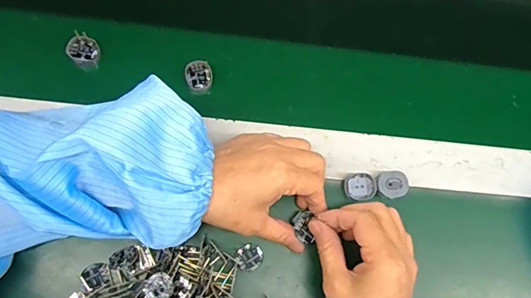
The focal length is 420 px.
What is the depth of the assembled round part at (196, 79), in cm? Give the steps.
Endpoints: (198, 60), (198, 94)
Actual size ≈ 3.5 cm
Size in pixels = 94 - 60 = 34 px
Depth = focal length × actual size / size in pixels = 420 × 3.5 / 34 = 43.2 cm
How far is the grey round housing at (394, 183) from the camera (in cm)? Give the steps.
Endpoints: (376, 185), (409, 185)
Actual size ≈ 3.1 cm
Size in pixels = 409 - 376 = 33 px
Depth = focal length × actual size / size in pixels = 420 × 3.1 / 33 = 39.5 cm
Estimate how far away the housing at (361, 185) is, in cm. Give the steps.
Endpoints: (342, 187), (377, 187)
Actual size ≈ 3.2 cm
Size in pixels = 377 - 342 = 35 px
Depth = focal length × actual size / size in pixels = 420 × 3.2 / 35 = 38.4 cm
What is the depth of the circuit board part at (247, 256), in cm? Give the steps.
Endpoints: (249, 243), (249, 272)
Actual size ≈ 2.6 cm
Size in pixels = 272 - 243 = 29 px
Depth = focal length × actual size / size in pixels = 420 × 2.6 / 29 = 37.7 cm
